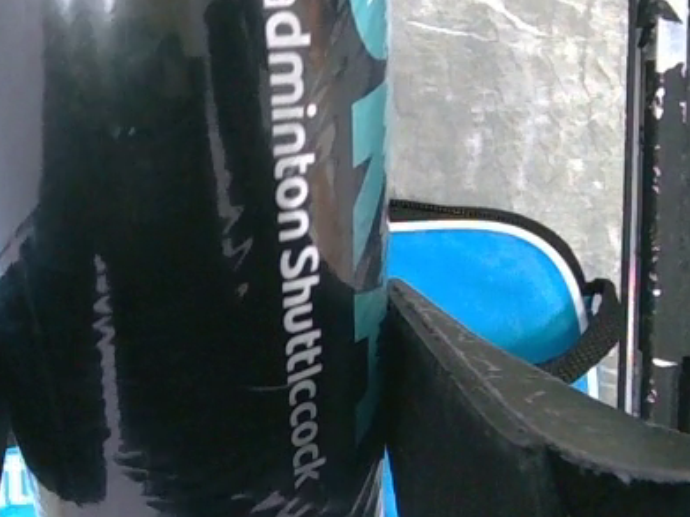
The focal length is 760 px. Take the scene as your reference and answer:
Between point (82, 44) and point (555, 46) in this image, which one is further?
point (555, 46)

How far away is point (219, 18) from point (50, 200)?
2.9 cm

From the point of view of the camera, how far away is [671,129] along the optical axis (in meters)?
0.291

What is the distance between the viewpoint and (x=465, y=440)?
100mm

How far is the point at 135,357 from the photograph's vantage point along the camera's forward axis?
96 millimetres

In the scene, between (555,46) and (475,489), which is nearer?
(475,489)

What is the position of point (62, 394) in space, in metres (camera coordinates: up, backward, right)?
(-0.019, -0.101, -0.038)

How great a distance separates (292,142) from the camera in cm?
8.8

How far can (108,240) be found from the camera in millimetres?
88

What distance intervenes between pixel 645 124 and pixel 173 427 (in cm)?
24.1

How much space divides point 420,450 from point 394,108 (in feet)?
0.616

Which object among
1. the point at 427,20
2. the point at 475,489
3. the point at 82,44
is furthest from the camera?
the point at 427,20

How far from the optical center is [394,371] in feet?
0.435

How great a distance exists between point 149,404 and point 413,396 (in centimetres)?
4.3

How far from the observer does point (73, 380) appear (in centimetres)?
9.9

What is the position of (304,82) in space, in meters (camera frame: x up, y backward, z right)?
(0.020, -0.086, -0.005)

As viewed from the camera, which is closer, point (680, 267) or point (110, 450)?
point (110, 450)

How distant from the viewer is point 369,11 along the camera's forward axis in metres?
0.090

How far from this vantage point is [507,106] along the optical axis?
0.290m

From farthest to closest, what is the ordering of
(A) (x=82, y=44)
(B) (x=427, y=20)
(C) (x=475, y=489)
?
(B) (x=427, y=20) → (C) (x=475, y=489) → (A) (x=82, y=44)

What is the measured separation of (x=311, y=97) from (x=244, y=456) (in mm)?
51

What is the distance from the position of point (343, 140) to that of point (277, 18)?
18mm

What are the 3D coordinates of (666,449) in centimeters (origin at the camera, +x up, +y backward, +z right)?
(-1.8, -7.8, 3.0)
